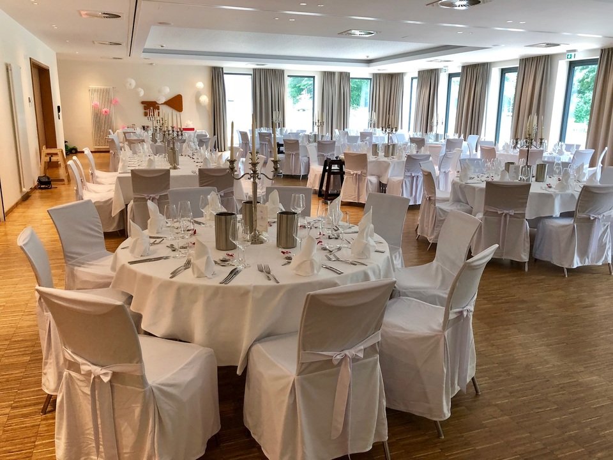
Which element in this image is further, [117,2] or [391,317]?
[117,2]

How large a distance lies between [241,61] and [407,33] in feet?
25.6

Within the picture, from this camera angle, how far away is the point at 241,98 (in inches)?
739

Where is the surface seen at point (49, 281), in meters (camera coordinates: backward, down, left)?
(-2.84, 0.30, 1.50)

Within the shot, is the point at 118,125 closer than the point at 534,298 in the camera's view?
No

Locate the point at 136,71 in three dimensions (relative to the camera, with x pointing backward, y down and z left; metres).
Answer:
(-17.33, -5.66, 6.07)

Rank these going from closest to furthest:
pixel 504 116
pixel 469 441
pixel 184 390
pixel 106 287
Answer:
pixel 184 390, pixel 469 441, pixel 106 287, pixel 504 116

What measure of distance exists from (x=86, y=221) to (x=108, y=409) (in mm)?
2016

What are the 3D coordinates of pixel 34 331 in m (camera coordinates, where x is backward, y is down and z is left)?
(-3.70, 0.78, 2.07)

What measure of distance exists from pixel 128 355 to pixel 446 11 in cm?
678

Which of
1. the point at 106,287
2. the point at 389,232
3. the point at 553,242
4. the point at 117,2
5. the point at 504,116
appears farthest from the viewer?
the point at 504,116

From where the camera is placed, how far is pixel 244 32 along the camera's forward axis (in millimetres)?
10953

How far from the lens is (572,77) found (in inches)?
476

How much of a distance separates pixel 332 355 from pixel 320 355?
52 mm

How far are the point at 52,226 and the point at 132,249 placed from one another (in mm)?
4748

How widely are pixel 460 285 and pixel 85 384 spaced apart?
183 centimetres

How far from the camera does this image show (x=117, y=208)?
5.97 metres

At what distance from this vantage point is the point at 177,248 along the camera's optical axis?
2939 mm

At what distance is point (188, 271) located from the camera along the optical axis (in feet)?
8.42

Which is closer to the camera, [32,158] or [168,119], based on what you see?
[32,158]

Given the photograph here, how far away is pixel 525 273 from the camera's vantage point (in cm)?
527

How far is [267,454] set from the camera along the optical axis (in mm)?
2266

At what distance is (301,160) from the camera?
1170 centimetres
